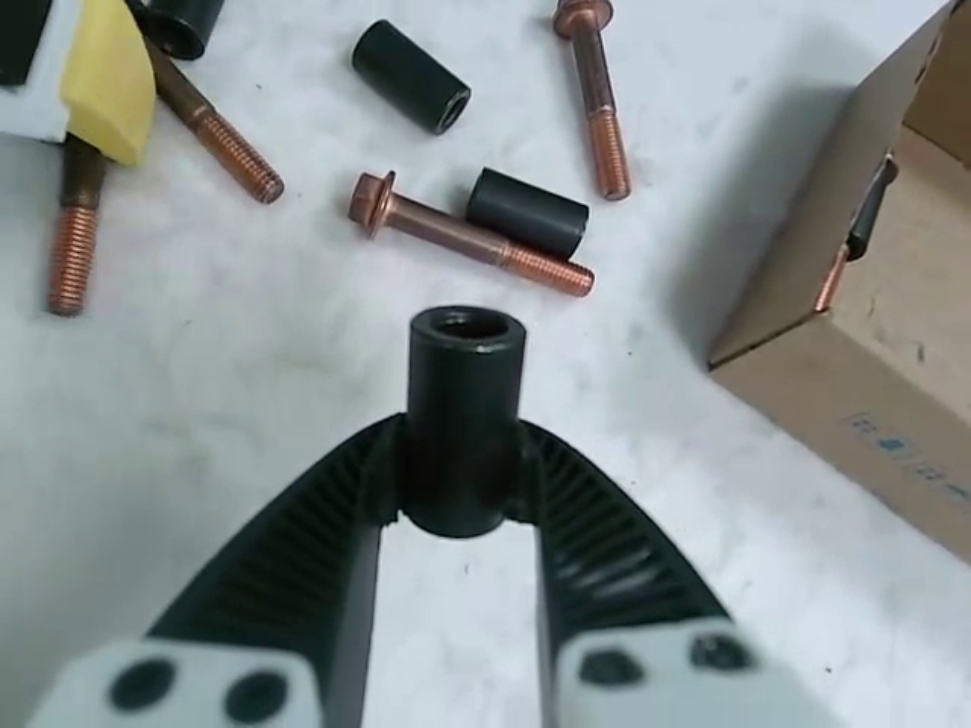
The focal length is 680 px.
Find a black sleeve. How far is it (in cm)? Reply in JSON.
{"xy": [466, 387], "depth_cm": 11.3}
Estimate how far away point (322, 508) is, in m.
0.105
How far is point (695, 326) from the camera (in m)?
0.209
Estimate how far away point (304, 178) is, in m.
0.199
